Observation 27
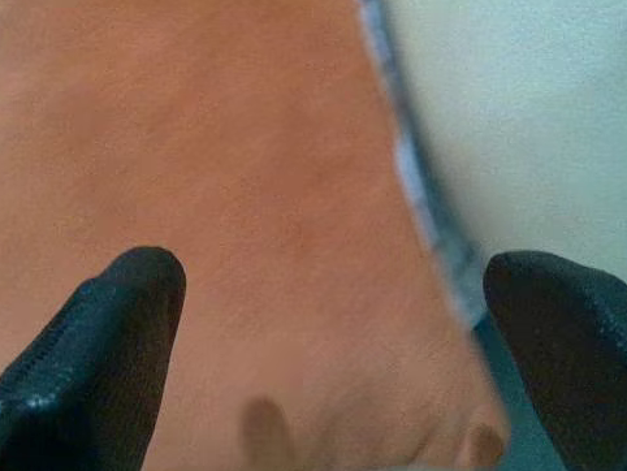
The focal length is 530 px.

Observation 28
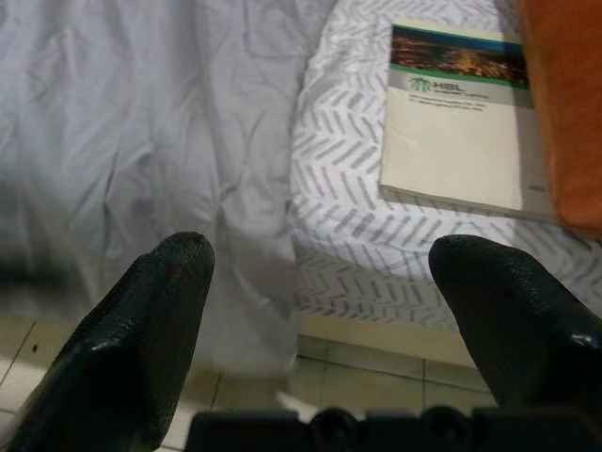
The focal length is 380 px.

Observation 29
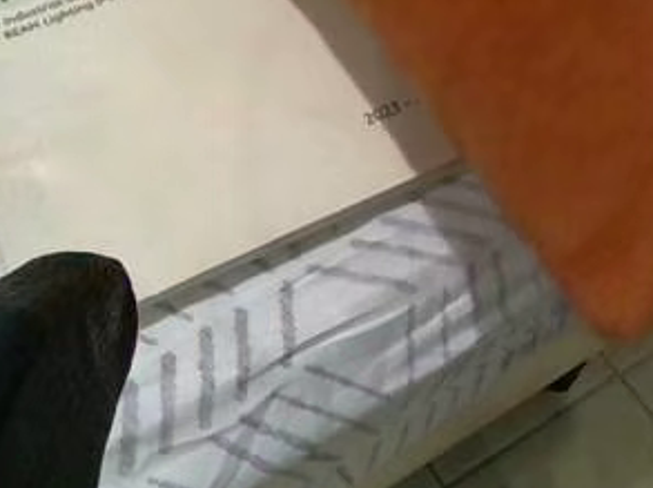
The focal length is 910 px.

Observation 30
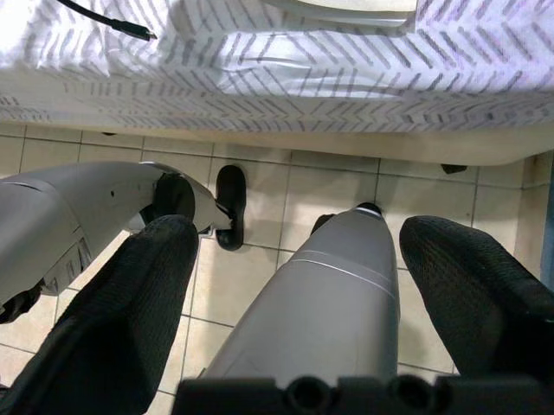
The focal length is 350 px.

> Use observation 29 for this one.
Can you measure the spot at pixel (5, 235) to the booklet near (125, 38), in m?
~0.092m
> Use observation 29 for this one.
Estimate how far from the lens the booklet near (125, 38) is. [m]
About 0.351m.
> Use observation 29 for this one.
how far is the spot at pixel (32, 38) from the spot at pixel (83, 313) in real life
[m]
Straight line: 0.291m.
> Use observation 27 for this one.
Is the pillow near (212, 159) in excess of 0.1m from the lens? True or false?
True
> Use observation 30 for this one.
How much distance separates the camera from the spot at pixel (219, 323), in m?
The depth is 0.789m.
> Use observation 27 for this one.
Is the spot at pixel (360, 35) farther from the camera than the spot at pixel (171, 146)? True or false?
True
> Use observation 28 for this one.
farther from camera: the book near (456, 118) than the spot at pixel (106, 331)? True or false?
True
